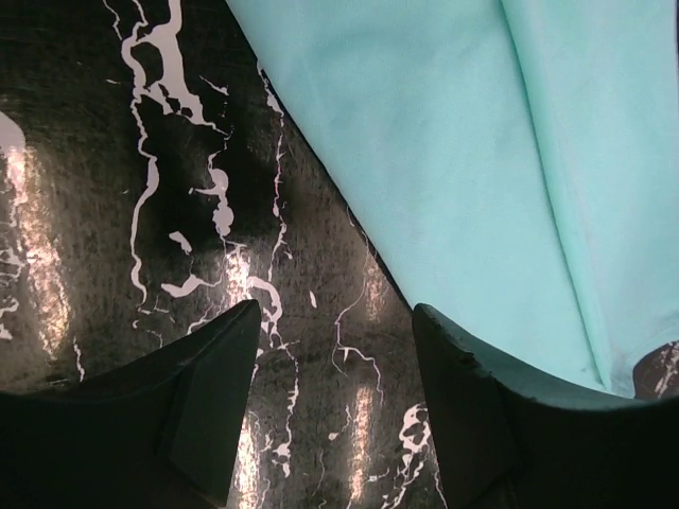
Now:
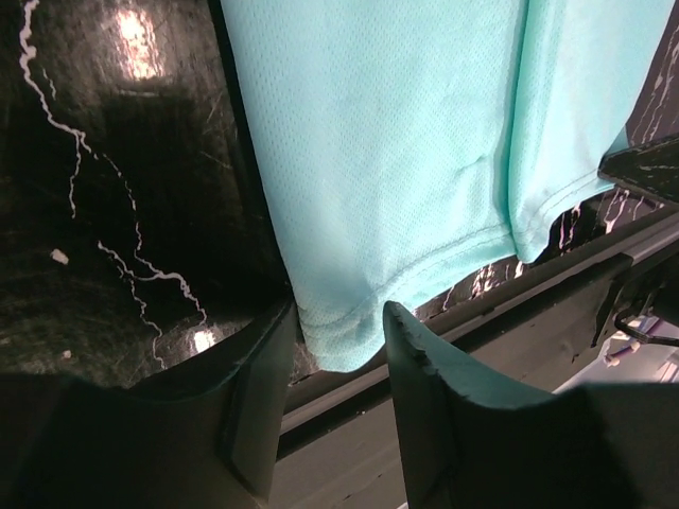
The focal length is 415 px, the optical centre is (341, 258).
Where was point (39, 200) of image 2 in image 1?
out of view
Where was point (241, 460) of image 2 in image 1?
on the gripper
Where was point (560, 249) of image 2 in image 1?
out of view
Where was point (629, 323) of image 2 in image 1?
out of view
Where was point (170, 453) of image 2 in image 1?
on the gripper
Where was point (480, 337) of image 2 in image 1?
out of view
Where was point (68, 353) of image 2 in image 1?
out of view
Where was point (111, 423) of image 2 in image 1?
on the gripper
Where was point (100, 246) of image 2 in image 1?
out of view
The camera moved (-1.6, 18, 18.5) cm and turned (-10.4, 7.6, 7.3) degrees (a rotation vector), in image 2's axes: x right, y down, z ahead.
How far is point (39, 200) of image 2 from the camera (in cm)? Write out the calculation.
Match in image 1: out of view, so can't triangulate
Depth by eye: about 9.4 cm
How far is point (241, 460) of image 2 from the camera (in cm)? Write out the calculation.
Match in image 1: it moves with the camera, so can't triangulate
Depth by eye: about 7.7 cm
